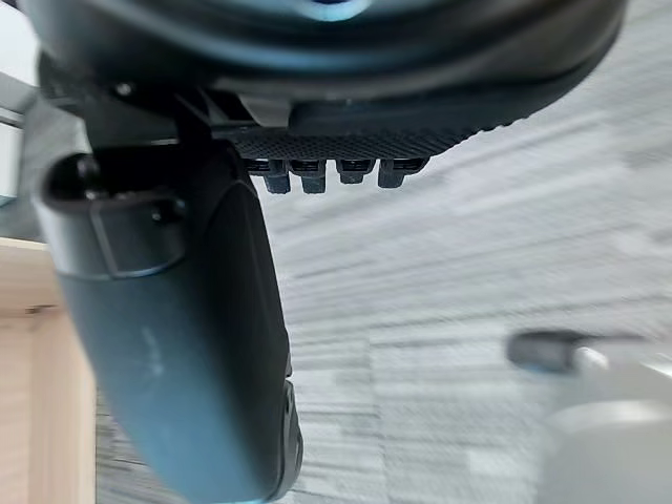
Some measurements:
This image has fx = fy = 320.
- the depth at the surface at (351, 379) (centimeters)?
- 64.3 cm.
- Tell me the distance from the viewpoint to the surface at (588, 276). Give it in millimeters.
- 476 mm.
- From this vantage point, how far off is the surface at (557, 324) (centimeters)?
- 48.7 cm.
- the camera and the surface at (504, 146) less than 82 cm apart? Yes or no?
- Yes.
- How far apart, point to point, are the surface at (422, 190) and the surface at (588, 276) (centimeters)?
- 30.4 cm.
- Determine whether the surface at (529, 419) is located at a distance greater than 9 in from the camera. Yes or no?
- Yes.
